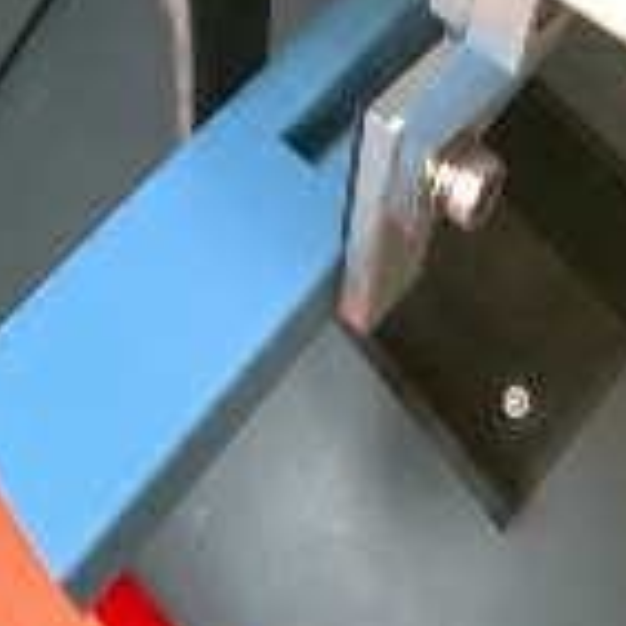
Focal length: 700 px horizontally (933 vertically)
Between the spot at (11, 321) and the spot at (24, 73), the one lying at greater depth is the spot at (24, 73).
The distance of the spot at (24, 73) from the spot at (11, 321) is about 30 centimetres.
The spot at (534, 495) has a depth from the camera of 30 centimetres.
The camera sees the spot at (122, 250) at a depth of 14 centimetres.
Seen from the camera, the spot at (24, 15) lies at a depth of 39 centimetres.
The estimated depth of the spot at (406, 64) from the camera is 18 centimetres.
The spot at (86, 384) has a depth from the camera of 13 centimetres.
